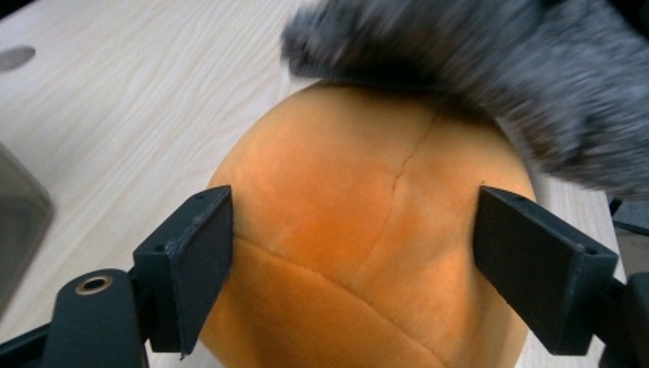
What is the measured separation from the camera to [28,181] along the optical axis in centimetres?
21.2

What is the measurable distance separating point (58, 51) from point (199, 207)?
374 mm

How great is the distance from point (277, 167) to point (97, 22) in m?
0.406

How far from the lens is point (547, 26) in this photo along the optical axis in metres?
0.098

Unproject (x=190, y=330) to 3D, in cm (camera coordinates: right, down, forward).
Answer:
(-2.7, 3.0, 6.7)

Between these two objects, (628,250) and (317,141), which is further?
(628,250)

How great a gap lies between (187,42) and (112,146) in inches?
5.60

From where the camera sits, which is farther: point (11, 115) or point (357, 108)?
point (11, 115)

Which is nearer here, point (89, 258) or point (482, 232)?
point (482, 232)

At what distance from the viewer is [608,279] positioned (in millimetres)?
63

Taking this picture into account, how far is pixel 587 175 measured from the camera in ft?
0.376

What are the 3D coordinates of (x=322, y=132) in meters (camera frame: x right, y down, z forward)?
(-0.001, -0.014, 0.093)

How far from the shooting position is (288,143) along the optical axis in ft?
0.309

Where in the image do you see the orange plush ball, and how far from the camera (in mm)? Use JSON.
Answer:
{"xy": [368, 246], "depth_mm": 83}

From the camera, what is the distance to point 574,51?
3.99 inches

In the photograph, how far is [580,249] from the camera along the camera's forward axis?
63 millimetres

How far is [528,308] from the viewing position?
0.074m

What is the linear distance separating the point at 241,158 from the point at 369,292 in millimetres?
53
